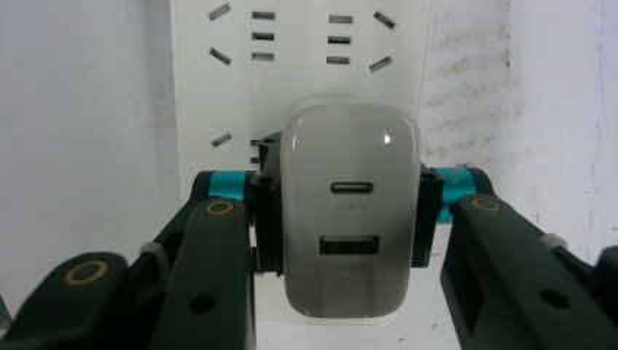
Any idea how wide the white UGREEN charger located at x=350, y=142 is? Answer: 2.6cm
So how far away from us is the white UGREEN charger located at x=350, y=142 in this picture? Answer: 5.7cm
